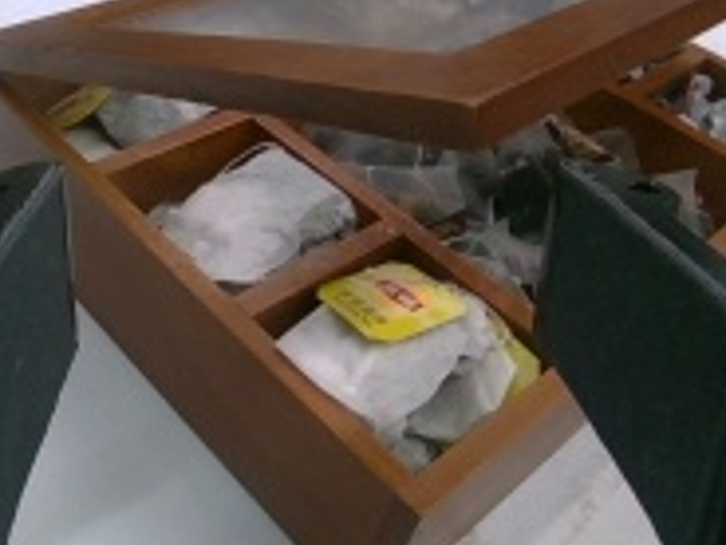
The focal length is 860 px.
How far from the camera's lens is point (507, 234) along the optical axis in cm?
27.7

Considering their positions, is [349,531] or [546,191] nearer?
[349,531]

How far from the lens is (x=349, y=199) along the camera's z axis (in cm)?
25.2

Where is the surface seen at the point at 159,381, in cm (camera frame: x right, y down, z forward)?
(-5.9, 3.1, 24.5)

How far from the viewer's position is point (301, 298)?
8.70 inches

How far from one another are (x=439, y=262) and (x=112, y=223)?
0.295 feet

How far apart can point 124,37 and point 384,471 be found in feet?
0.47

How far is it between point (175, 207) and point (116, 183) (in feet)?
0.07

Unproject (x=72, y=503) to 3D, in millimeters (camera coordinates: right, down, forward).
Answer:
(-76, 60, 219)

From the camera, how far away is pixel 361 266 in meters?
0.24

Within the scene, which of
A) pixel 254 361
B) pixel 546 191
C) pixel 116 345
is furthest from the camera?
pixel 546 191

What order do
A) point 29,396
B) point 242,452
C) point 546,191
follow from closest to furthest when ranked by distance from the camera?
point 29,396, point 242,452, point 546,191

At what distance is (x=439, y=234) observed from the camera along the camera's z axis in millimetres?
261

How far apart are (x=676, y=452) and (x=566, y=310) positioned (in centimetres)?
2.8

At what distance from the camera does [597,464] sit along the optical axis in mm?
270

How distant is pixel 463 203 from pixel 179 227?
88 mm

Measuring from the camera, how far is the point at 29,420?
0.285ft

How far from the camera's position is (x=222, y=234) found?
0.23m

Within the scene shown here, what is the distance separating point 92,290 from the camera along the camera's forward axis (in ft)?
0.83

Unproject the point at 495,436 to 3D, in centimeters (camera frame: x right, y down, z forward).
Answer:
(2.8, 3.6, 20.1)

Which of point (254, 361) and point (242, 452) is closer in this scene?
point (254, 361)

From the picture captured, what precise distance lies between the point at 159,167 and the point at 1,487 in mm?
180
